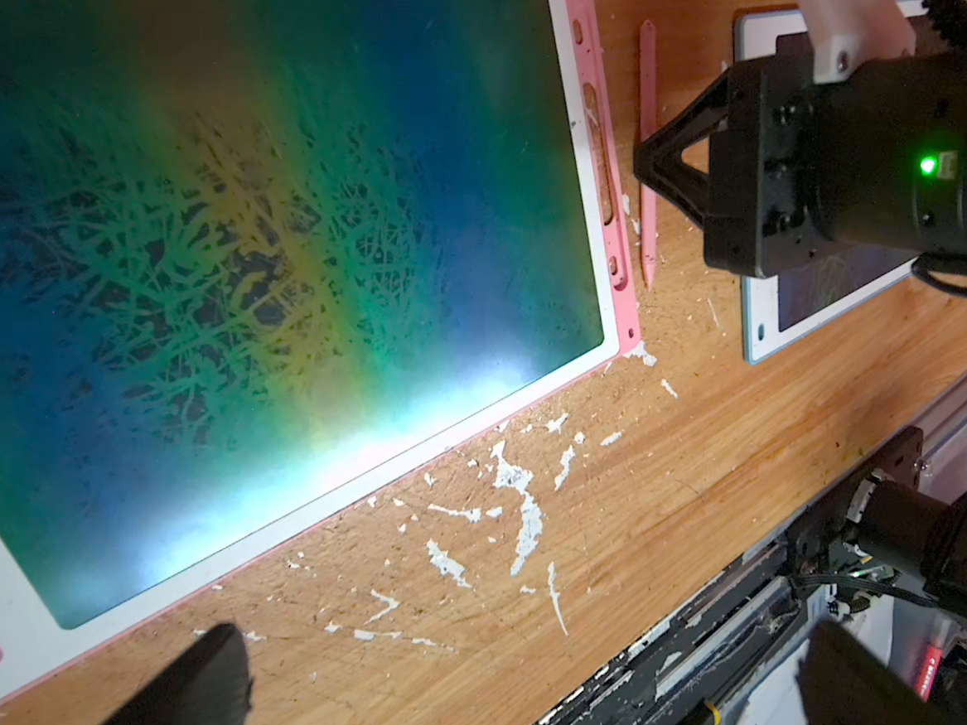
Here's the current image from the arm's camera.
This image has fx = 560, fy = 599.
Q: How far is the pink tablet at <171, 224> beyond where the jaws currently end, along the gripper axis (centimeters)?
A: Approximately 11.0 cm
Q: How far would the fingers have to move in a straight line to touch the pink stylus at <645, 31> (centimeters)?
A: Approximately 25.8 cm
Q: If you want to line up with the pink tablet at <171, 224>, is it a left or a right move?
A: Left
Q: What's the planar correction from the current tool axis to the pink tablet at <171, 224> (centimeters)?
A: Left by 11.0 cm, then up by 3.9 cm
